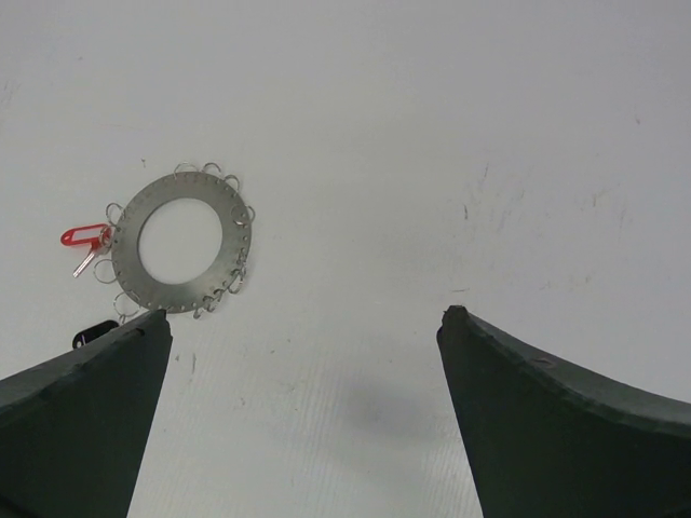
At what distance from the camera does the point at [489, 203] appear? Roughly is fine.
40cm, roughly.
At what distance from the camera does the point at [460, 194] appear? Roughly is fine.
41cm, roughly.
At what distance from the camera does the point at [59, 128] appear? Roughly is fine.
49cm, roughly.
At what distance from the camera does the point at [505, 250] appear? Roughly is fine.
39cm, roughly.
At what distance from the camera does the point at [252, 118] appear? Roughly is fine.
46cm, roughly.
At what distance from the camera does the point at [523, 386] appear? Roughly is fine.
10cm, roughly.
